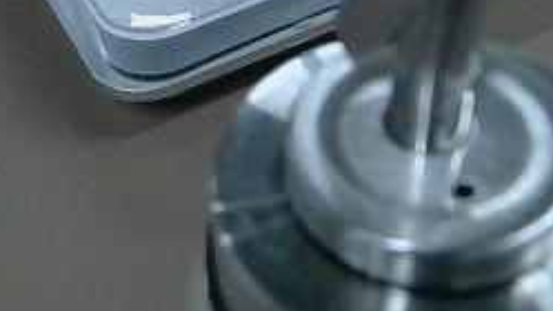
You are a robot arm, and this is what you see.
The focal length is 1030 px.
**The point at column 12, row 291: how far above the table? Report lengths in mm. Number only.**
0

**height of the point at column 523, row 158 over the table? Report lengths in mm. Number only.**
167

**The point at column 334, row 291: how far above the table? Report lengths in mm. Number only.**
162

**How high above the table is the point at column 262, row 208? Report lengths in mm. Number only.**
163

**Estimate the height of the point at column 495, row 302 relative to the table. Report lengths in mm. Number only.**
162

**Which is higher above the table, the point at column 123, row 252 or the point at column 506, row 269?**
point at column 506, row 269

